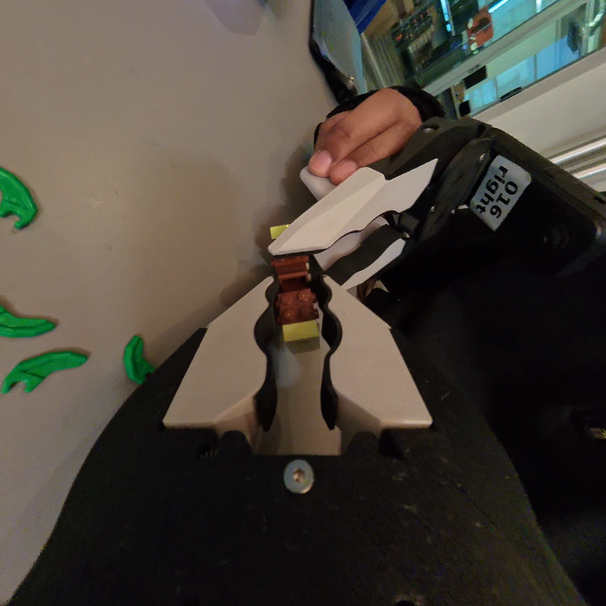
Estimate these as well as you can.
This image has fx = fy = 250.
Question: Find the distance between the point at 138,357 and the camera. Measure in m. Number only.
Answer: 0.10

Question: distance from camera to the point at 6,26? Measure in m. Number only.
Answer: 0.09

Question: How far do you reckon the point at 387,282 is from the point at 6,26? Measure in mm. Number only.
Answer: 403

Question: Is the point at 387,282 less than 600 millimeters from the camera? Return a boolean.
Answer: True

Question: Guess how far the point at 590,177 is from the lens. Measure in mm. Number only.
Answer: 2145

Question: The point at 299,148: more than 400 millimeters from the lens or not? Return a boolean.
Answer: False

